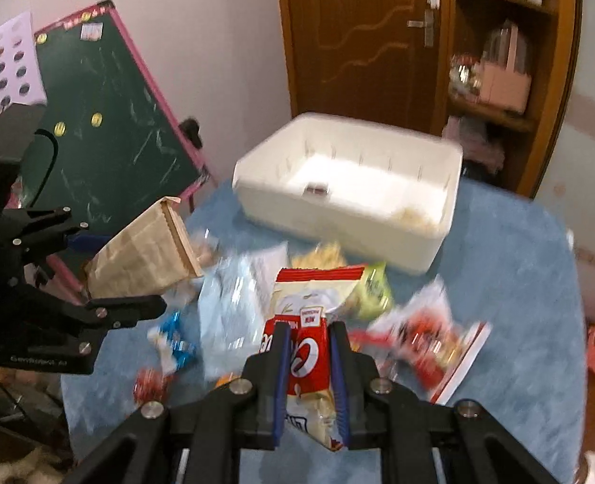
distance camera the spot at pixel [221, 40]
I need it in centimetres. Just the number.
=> 102.1
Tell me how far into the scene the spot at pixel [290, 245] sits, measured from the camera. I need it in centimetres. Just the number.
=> 41.2
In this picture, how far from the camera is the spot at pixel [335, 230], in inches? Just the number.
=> 14.7
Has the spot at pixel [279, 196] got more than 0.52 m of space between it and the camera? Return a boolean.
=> False
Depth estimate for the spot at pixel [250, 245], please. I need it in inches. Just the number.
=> 16.6
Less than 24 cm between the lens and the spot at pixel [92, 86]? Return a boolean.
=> False
